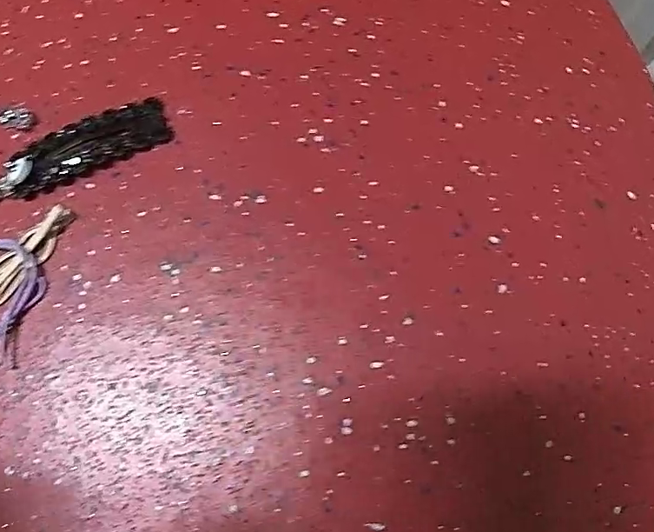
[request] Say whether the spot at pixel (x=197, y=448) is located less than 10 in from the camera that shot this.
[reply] Yes
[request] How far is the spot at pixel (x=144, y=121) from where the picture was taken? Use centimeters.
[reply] The camera sees the spot at pixel (x=144, y=121) at a depth of 23.6 cm.
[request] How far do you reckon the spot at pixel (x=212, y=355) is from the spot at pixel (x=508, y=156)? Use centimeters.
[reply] In the real scene, the spot at pixel (x=212, y=355) and the spot at pixel (x=508, y=156) are separated by 16.1 cm, point to point.
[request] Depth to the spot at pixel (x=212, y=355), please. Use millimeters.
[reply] The camera is separated from the spot at pixel (x=212, y=355) by 208 mm.
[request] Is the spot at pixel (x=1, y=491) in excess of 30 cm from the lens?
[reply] No
